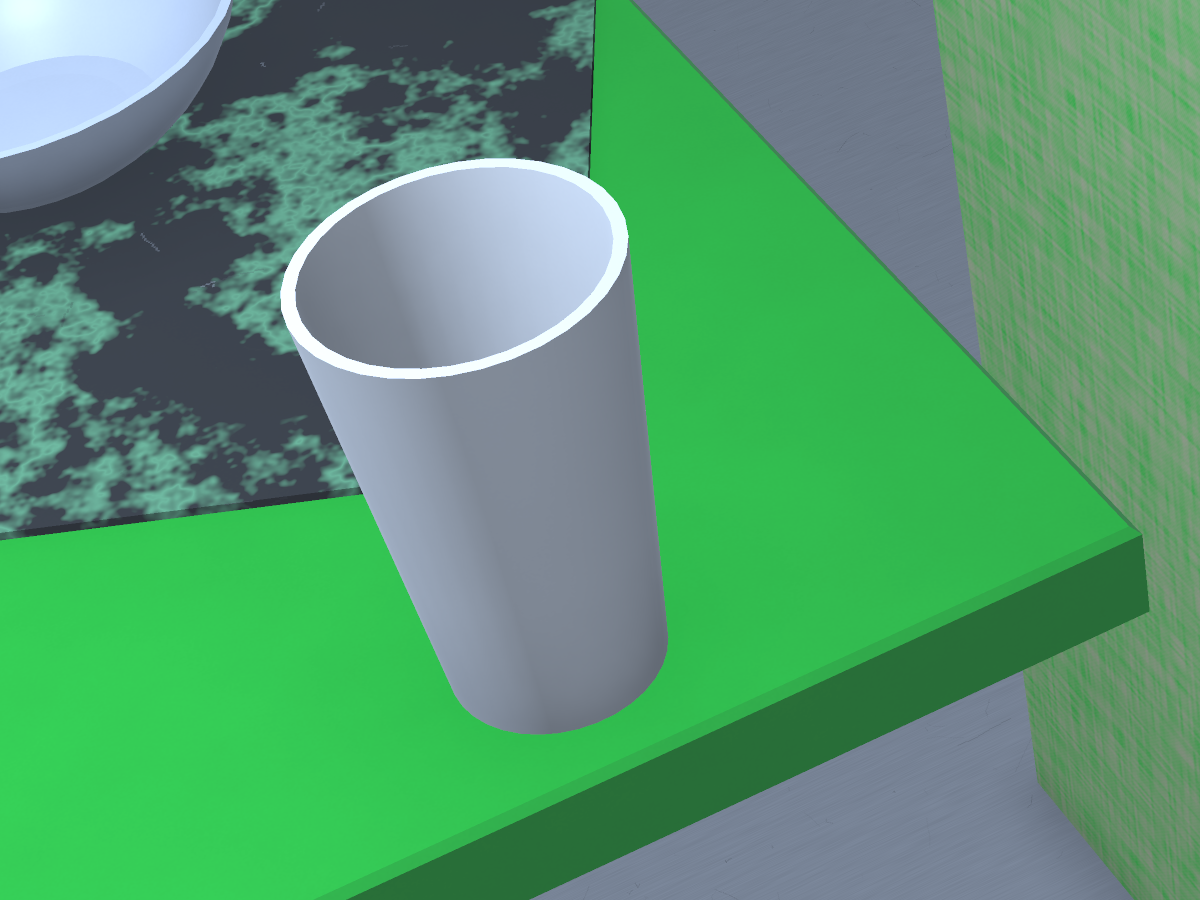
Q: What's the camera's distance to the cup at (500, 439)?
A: roughly 59.7 cm
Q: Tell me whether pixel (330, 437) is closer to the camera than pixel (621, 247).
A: no
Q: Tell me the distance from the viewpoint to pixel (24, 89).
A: roughly 88.8 cm
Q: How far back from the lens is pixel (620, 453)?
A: roughly 62.0 cm
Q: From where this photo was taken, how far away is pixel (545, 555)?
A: roughly 62.2 cm
